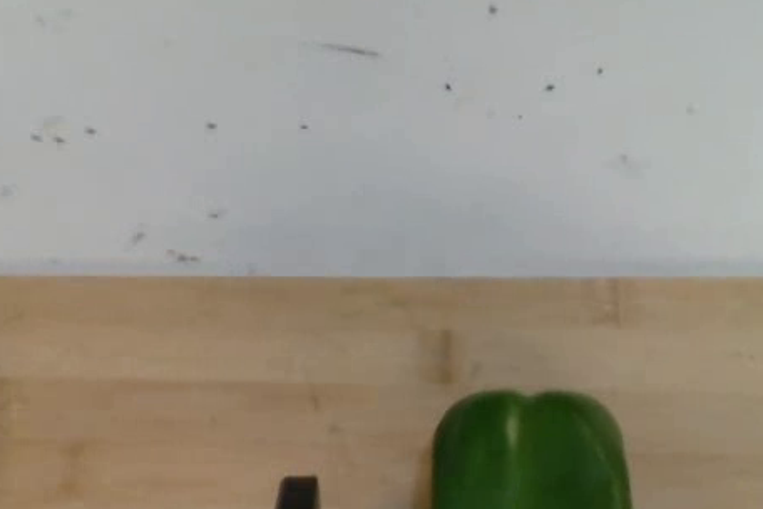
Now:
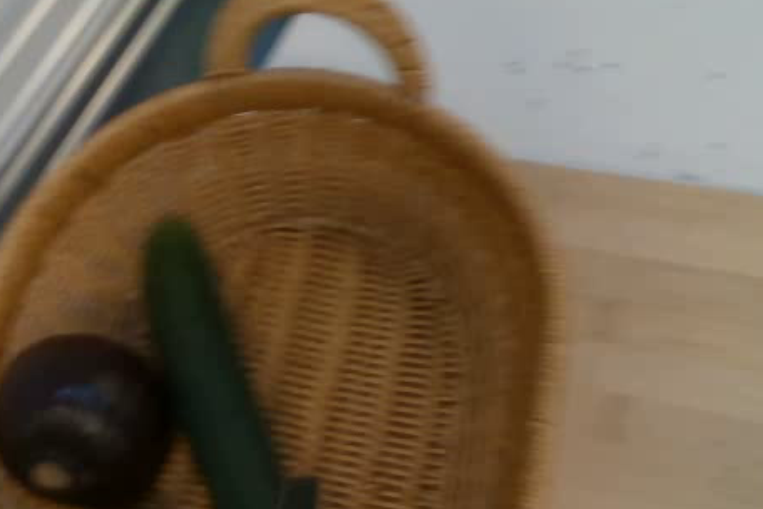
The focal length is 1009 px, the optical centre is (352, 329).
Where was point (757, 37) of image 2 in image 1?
[252, 78]
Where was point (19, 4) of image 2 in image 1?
out of view
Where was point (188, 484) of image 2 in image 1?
out of view
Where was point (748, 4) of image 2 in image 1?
[241, 38]
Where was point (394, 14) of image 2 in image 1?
out of view
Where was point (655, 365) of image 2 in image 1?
out of view
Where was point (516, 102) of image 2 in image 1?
out of view
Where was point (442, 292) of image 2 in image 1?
out of view
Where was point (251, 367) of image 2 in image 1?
out of view
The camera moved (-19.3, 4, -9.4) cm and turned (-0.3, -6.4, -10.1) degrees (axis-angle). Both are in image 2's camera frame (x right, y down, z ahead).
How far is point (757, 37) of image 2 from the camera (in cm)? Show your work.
Same point in image 1: (252, 78)
Lens distortion: small
With the camera's turn undone = (252, 78) rotated by (0.3, 6.4, 10.1) degrees = (410, 69)
Shift in x = 410 − 757 = -347 px
Pixels from centre = 410 − 352 = 58 px
Depth = (focal length × move right − pixels from centre × move ahead) ÷ shift = (1009 × (-19.3) − 58 × (-9.4)) ÷ (-347) = (-19473.7 − (-545.2)) ÷ (-347) = -18928.5 ÷ (-347) = 54.5 cm
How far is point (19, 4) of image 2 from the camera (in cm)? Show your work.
Same point in image 1: out of view, so can't triangulate
Depth ≈ 66.1 cm
